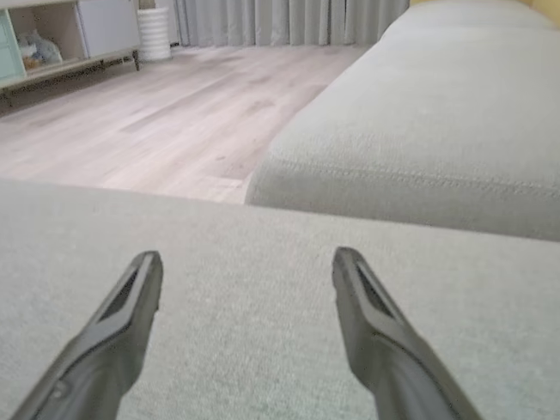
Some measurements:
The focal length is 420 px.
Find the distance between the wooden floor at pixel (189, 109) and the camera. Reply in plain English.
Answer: The camera depth at the wooden floor at pixel (189, 109) is 1980 millimetres.
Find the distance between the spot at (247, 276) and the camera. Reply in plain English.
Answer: The camera depth at the spot at (247, 276) is 235 millimetres.
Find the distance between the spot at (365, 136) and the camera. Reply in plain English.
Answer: The camera depth at the spot at (365, 136) is 528 millimetres.
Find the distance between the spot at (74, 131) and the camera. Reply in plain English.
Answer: The camera depth at the spot at (74, 131) is 1770 millimetres.
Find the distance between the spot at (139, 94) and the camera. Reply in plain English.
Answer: The camera depth at the spot at (139, 94) is 2320 millimetres.
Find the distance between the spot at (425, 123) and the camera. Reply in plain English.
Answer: The camera depth at the spot at (425, 123) is 537 millimetres.
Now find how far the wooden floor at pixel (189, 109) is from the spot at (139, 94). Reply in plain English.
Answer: The spot at (139, 94) and the wooden floor at pixel (189, 109) sit about 520 millimetres from each other.
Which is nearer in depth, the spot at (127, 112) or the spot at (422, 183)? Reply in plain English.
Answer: Depth-wise, of the spot at (127, 112) and the spot at (422, 183), the nearer is the spot at (422, 183).
